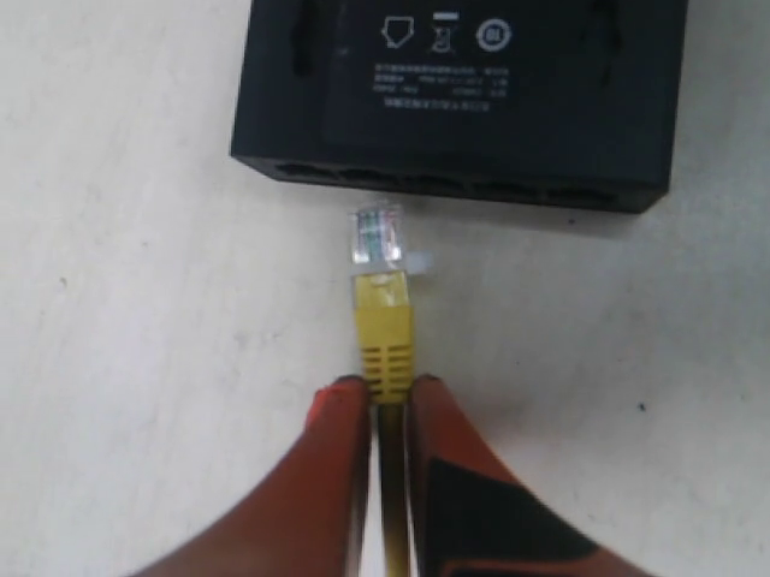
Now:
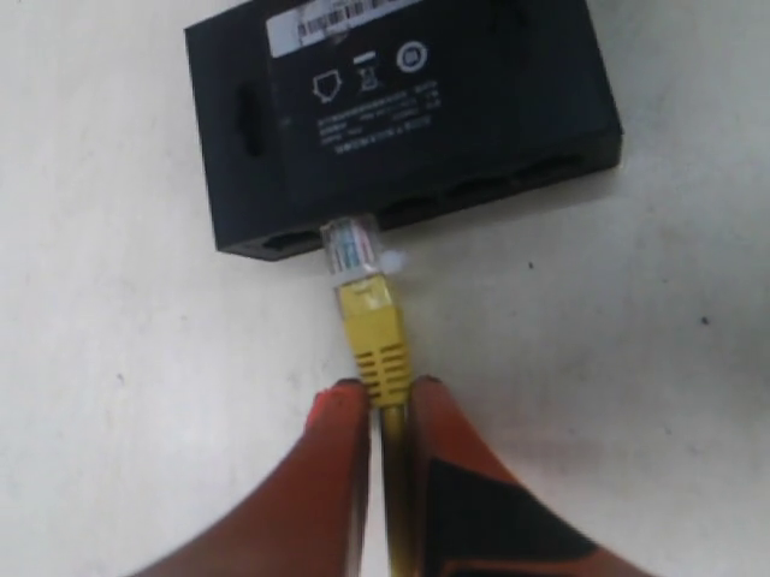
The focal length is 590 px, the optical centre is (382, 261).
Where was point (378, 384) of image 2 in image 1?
moved
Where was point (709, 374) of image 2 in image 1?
[629, 456]
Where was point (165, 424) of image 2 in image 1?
[98, 345]
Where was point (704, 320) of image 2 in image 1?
[641, 406]
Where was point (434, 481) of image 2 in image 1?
on the gripper
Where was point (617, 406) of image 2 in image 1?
[538, 459]
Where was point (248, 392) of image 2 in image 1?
[191, 339]
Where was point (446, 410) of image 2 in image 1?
on the gripper
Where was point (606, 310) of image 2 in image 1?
[557, 369]
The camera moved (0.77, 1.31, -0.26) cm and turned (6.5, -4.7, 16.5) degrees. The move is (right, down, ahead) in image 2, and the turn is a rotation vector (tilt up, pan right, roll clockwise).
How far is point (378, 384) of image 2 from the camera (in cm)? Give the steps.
In image 1: it moved, so can't triangulate
Depth ~ 11.0 cm
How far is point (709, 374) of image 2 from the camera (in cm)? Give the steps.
In image 1: (629, 456)
Lens distortion: small
With the camera's turn undone = (629, 456) rotated by (-6.5, 4.7, -16.5) degrees = (759, 449)
Parallax in y = 449 - 374 = 75 px
Pixels from centre = 449 - 261 = 188 px
Depth = (focal length * move down - pixels from centre * move ahead) / parallax = (590 * 1.31 - 188 * (-0.26)) / 75 = (772.9 - (-48.88)) / 75 = 821.78 / 75 = 11.0 cm
